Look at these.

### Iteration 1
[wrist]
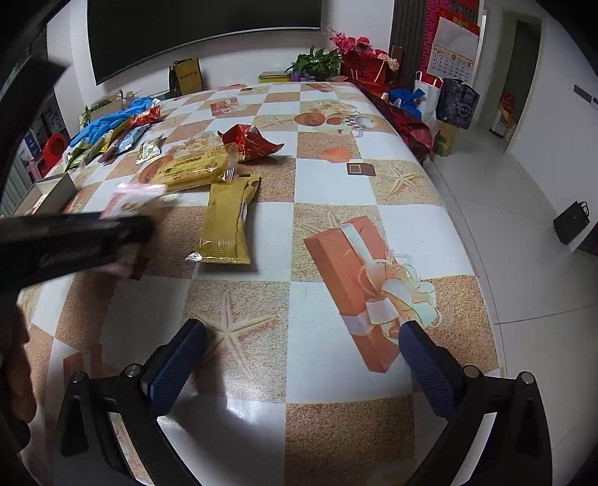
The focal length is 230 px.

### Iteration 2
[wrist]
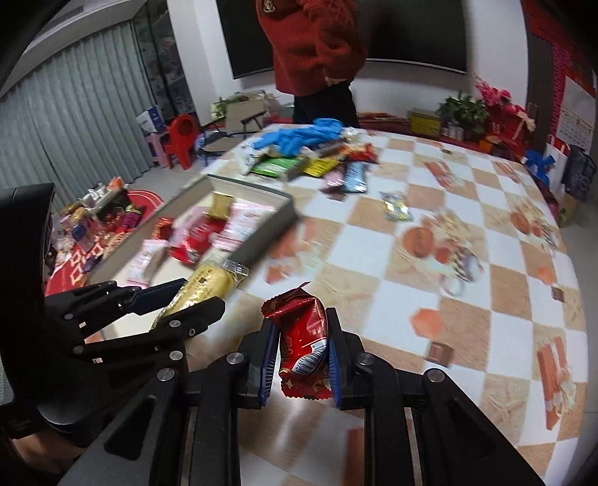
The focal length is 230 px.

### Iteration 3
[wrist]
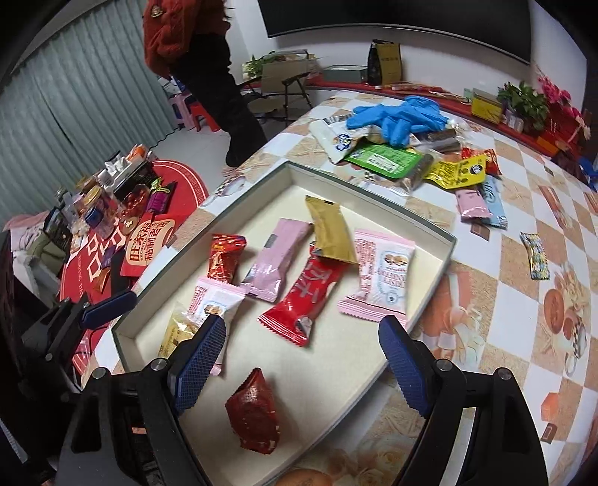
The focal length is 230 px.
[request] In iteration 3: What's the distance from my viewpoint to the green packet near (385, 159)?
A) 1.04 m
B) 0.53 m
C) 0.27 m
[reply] C
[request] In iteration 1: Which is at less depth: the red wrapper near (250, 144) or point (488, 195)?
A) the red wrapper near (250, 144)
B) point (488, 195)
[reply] A
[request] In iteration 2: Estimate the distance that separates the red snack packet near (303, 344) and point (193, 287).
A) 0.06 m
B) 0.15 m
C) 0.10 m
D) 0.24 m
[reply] C
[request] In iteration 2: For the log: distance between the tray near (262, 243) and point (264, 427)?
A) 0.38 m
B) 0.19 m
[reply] B
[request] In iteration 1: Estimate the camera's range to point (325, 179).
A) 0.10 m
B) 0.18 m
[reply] B
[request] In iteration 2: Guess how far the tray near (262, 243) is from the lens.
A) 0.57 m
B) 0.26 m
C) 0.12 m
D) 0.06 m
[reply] B
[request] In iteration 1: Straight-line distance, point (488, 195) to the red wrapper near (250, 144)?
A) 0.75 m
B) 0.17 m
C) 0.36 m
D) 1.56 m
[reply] D
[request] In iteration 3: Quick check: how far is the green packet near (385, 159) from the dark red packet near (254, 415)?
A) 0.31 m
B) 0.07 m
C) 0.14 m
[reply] A
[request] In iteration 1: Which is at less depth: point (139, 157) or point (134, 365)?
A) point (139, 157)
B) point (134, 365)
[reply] B
